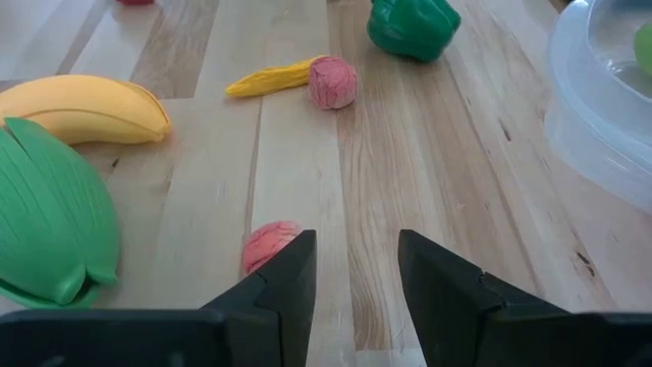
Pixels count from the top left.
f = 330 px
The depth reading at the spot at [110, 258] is 13 cm.
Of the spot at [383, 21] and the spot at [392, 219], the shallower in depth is the spot at [392, 219].
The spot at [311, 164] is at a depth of 17 cm.
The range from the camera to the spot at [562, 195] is 16 cm.
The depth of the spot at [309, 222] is 16 cm.
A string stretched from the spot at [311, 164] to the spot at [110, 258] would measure 10 cm.
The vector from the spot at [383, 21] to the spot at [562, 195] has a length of 14 cm.
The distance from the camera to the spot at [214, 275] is 14 cm.
